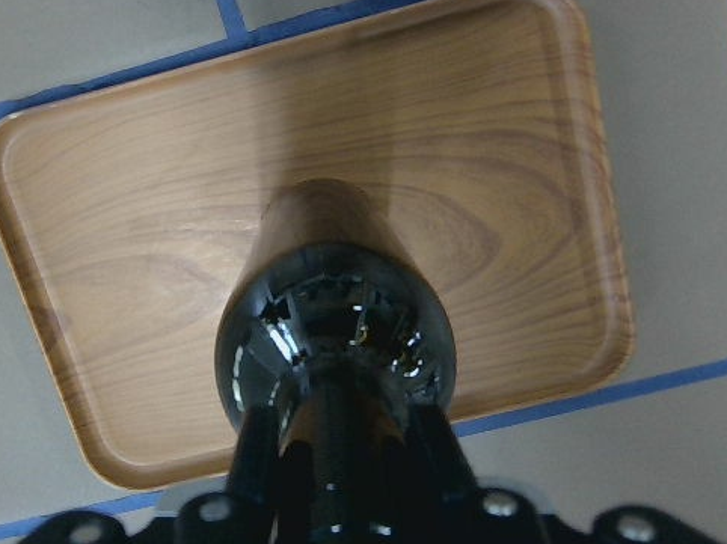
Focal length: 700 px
Q: How far ahead along the tool axis is the tray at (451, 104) from the TCP? Use centimeters.
A: Approx. 19.8 centimetres.
Q: What's the left-right separation from the fingertips to the tray? Use centimeters.
A: 7.0 centimetres right.
Q: In the gripper's own coordinates, how far up or down is the tray from its approach axis? Use centimeters.
A: 8.4 centimetres up.
